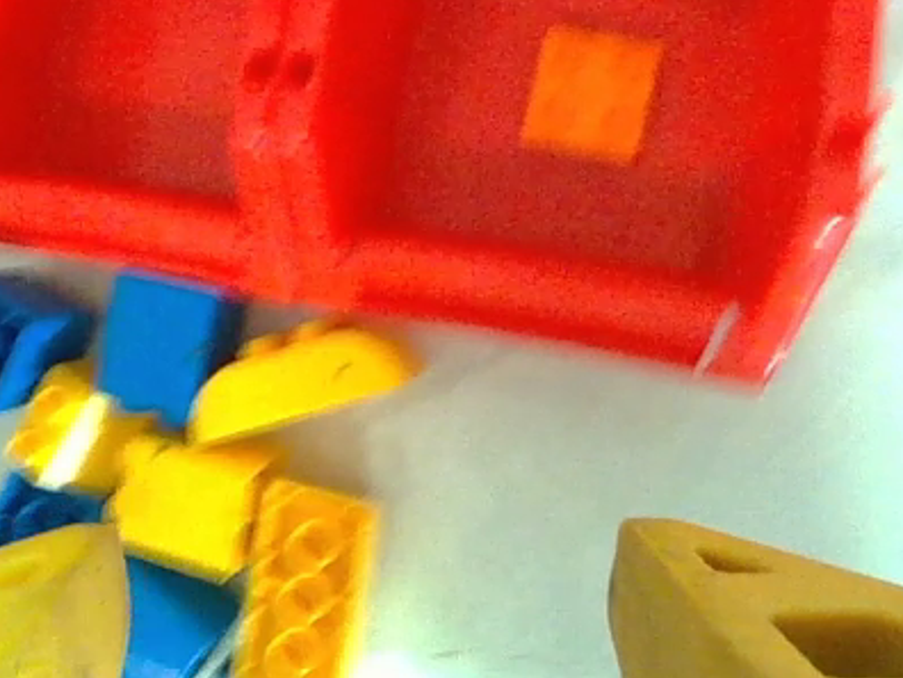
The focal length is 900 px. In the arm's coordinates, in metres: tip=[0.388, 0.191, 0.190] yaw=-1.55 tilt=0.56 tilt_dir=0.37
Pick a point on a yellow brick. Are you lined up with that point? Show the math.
Yellow brick: at (306, 585)
Where the gripper would land: (488, 389)
Gap right in the picture ≈ -0.051 m
Gap up in the picture ≈ -0.055 m
Picture right, in the arm's axes = (cos(yaw), sin(yaw)) = (cos(-1.55), sin(-1.55)) = (0.021, -1.000)
Picture up, in the arm's axes = (-sin(yaw), cos(yaw)) = (1.000, 0.021)
Move = gap right × picture right + gap up × picture up = -0.051 × (0.021, -1.000) + (-0.055) × (1.000, 0.021) = (-0.056, 0.050) m
New position = tip + move = (0.388, 0.191) + (-0.056, 0.050) = (0.332, 0.241) m
Length of the move = √((-0.056)² + 0.050²) = 0.075 m
Lined up (within 0.02 m)? 0.075 ≥ 0.02, so no
